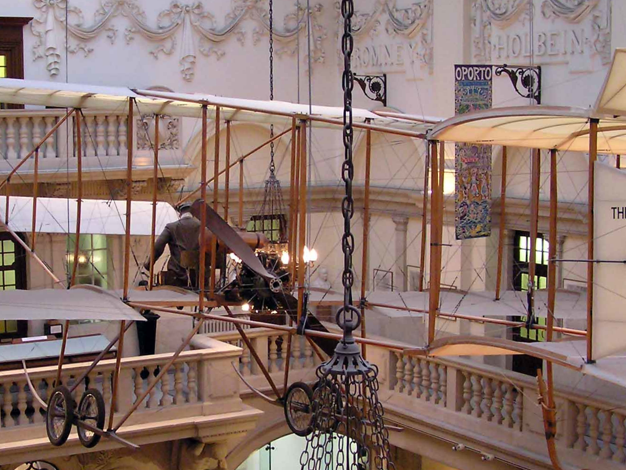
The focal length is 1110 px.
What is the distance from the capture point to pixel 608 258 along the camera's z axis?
21.3ft

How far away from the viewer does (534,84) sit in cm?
1454

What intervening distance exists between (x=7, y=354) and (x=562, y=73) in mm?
8007

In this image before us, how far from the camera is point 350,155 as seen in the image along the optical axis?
464cm

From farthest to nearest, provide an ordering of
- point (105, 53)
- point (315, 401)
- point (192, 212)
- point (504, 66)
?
point (105, 53), point (504, 66), point (192, 212), point (315, 401)

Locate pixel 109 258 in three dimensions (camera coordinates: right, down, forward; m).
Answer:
(-3.01, 0.35, 16.33)

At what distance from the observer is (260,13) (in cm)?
1813

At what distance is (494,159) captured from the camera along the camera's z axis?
1587 cm

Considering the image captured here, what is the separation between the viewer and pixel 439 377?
1358 cm

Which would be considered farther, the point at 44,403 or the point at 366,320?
the point at 366,320

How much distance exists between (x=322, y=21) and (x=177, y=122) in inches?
154

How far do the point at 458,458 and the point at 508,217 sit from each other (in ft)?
12.5

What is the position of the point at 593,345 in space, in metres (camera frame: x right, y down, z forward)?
(1.59, 0.63, 6.46)

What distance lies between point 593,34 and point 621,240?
847 cm

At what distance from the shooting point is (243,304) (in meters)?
10.3

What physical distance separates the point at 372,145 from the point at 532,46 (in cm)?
432

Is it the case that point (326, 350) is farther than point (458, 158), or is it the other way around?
point (326, 350)

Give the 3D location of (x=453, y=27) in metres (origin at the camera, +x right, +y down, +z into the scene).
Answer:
(2.02, -3.00, 16.40)

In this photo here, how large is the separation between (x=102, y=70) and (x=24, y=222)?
496cm

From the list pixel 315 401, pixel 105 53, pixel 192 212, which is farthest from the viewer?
pixel 105 53

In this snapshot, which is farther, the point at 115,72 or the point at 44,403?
the point at 115,72

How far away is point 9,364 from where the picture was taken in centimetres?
1367

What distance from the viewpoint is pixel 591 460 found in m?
11.3
